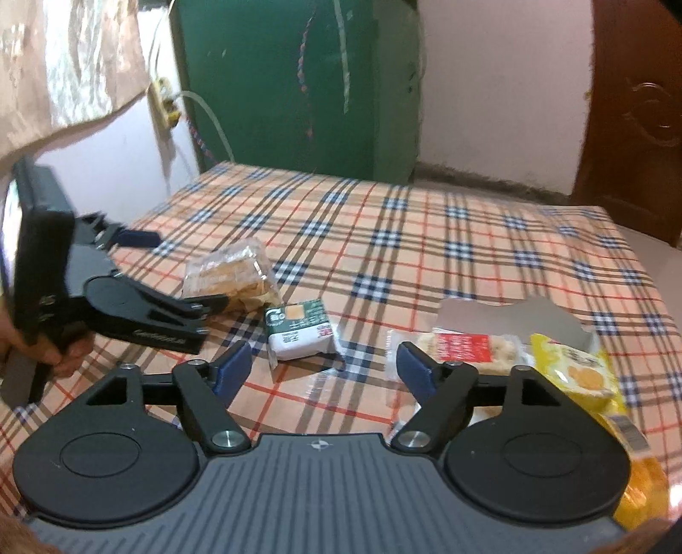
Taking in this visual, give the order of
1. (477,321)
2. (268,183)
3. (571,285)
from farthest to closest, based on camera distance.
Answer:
(268,183) → (571,285) → (477,321)

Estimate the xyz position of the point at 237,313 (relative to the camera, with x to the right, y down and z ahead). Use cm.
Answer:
(-8.2, 4.3, 29.5)

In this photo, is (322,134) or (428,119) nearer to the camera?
(322,134)

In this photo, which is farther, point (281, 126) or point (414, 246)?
point (281, 126)

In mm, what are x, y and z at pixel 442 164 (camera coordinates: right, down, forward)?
(585, -511, 1410)

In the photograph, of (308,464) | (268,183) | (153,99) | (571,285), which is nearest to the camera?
(308,464)

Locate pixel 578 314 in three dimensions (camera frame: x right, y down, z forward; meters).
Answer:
(0.288, 0.052, 0.267)

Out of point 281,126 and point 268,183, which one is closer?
point 268,183

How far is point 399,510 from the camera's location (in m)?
0.038

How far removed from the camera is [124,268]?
1.183ft

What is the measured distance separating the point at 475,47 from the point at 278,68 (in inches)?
38.28

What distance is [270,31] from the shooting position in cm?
59.6

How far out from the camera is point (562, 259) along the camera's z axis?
1.108 ft

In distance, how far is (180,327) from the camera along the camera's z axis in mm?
158

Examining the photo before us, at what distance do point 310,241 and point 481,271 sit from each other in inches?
8.44

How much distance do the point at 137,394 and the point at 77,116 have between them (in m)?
0.755

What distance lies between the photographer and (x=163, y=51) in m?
0.660

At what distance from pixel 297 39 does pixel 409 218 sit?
519 millimetres

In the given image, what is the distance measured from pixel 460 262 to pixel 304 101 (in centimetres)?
55.6

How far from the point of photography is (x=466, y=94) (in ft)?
3.806

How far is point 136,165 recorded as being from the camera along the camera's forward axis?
0.720 m

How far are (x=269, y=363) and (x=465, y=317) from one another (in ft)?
0.618

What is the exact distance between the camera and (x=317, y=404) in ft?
0.732
